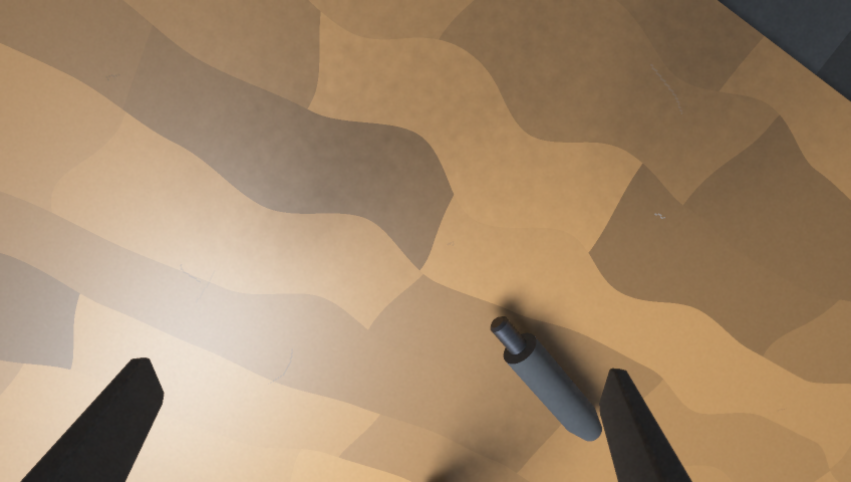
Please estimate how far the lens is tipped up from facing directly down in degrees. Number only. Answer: 24
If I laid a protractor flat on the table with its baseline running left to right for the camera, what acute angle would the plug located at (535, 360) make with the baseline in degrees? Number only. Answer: 52
